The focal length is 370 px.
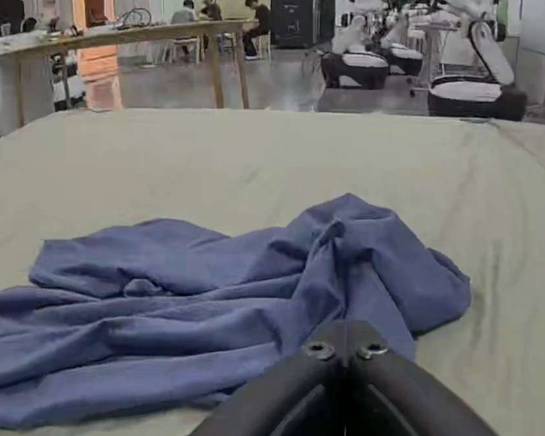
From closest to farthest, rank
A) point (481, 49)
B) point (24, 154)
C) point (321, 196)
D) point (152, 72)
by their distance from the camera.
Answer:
point (321, 196) → point (24, 154) → point (481, 49) → point (152, 72)

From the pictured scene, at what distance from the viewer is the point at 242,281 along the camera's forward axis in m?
0.359

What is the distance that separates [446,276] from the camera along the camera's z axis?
0.330 metres

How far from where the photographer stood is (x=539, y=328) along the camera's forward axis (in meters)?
0.291

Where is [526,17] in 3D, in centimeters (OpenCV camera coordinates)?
(246.9, -197.5, 267.8)

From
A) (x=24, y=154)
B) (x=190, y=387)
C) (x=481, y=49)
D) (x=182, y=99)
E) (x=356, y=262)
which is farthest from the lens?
(x=182, y=99)

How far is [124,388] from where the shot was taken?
0.273 m

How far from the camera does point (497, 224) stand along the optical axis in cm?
45.8

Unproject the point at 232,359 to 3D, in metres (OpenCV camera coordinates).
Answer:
(-0.035, 0.113, 0.287)

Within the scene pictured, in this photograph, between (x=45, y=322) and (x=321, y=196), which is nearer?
(x=45, y=322)

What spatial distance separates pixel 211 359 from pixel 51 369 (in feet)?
0.511

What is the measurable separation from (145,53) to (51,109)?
4.407 meters

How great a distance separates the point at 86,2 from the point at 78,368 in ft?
27.085

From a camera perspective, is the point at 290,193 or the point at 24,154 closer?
the point at 290,193

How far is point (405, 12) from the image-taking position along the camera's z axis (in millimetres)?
3923

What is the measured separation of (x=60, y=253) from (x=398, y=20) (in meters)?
4.851

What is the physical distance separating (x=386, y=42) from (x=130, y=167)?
15.084 feet

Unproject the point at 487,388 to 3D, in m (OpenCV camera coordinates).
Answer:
(0.169, 0.149, 0.253)

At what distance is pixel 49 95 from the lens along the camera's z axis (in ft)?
8.559

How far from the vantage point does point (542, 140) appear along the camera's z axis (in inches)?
29.77

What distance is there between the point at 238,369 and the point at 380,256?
0.152 metres

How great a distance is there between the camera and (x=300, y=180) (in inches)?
24.90
